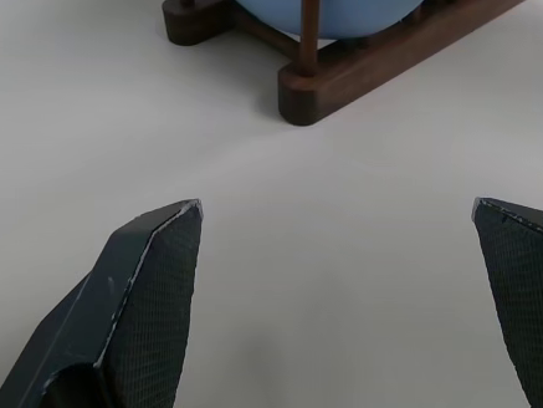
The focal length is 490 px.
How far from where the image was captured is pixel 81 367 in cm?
5.9

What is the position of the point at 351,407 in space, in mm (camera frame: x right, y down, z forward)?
(20, 51, 126)

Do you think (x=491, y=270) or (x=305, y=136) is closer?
(x=491, y=270)

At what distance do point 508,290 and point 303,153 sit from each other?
129mm

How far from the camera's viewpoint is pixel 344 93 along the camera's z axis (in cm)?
22.6

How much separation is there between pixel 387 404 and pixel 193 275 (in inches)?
2.46

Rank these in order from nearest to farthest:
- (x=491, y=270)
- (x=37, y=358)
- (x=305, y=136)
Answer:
(x=37, y=358), (x=491, y=270), (x=305, y=136)

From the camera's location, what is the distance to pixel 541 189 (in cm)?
19.0

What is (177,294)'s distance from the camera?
0.086 m

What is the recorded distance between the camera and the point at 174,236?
0.287ft

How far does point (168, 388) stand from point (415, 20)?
8.96 inches

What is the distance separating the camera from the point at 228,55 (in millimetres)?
260

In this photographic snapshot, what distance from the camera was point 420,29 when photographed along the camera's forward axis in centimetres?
24.7

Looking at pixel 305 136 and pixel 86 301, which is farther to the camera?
pixel 305 136

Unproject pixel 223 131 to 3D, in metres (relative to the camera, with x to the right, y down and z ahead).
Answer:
(-0.021, -0.032, 0.218)

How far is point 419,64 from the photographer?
25.5cm

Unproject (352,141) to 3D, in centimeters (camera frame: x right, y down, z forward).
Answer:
(3.5, -2.8, 21.4)

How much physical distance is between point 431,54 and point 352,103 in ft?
0.212

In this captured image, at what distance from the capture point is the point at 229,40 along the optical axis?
26.9 centimetres

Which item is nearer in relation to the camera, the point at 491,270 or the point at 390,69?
the point at 491,270

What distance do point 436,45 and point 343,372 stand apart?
19.6 centimetres

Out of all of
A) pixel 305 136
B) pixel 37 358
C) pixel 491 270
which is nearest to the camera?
pixel 37 358

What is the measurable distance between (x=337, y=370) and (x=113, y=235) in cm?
7.7
